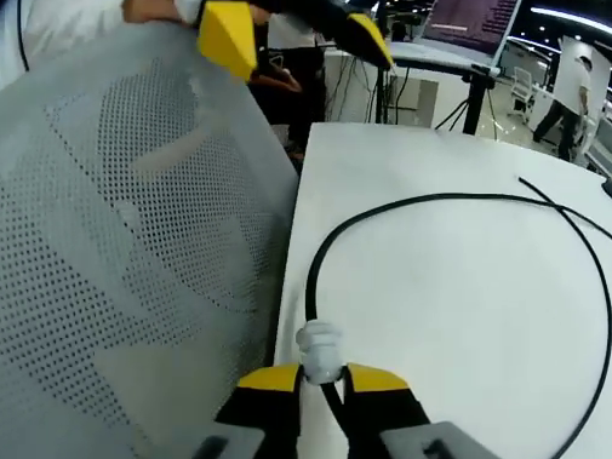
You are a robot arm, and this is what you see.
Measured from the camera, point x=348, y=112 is one hundred seventy-one centimetres away.
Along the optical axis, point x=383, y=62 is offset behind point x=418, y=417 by eight centimetres.
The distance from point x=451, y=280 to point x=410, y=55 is thirty-six centimetres.
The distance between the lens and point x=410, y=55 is thirty-two centimetres.
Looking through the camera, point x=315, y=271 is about nineteen centimetres away.
